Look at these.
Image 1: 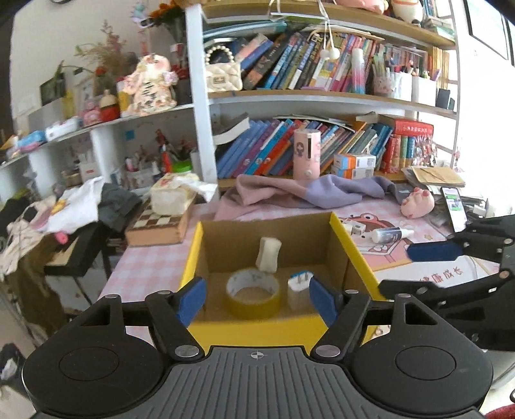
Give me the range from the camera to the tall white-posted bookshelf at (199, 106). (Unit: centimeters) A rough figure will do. 58
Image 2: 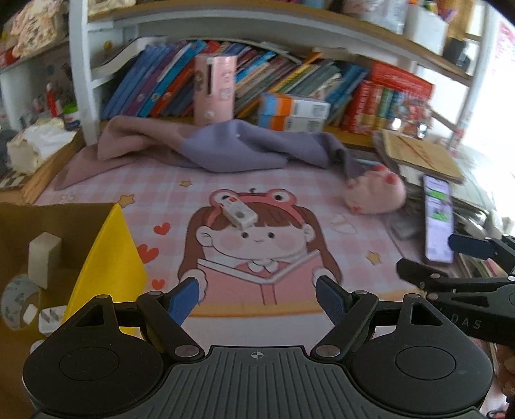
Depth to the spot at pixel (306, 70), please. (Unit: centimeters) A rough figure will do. 45
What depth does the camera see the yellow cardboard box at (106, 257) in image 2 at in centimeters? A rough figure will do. 16
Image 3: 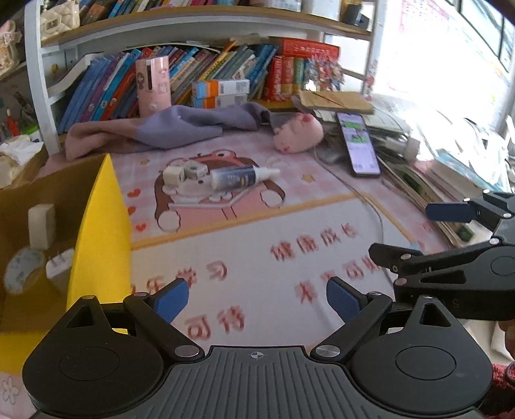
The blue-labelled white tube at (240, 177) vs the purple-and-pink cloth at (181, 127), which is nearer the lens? blue-labelled white tube
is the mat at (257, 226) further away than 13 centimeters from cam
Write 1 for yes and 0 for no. 1
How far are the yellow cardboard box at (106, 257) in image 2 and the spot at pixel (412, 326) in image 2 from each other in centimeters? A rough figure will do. 20
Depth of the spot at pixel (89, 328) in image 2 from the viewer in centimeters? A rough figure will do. 6
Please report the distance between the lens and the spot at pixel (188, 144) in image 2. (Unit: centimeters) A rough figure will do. 38
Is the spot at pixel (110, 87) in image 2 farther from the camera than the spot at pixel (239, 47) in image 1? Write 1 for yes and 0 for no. 0
